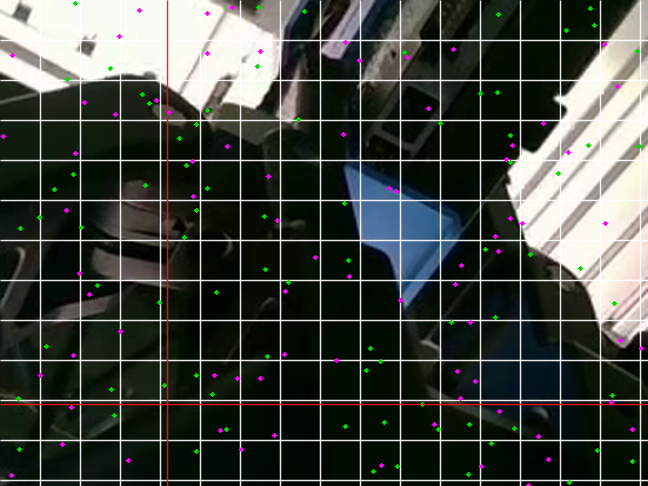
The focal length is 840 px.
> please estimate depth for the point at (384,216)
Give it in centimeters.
12.4 centimetres.
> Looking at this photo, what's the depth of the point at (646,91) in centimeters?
49.5 centimetres.
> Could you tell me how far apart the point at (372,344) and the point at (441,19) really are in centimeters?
5.9 centimetres.
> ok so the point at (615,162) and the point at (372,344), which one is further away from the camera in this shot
The point at (615,162).
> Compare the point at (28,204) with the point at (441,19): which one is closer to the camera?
The point at (28,204).
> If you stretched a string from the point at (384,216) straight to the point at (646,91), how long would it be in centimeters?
42.5 centimetres.
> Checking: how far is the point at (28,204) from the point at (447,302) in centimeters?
7.2 centimetres.
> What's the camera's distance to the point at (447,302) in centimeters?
13.6 centimetres.
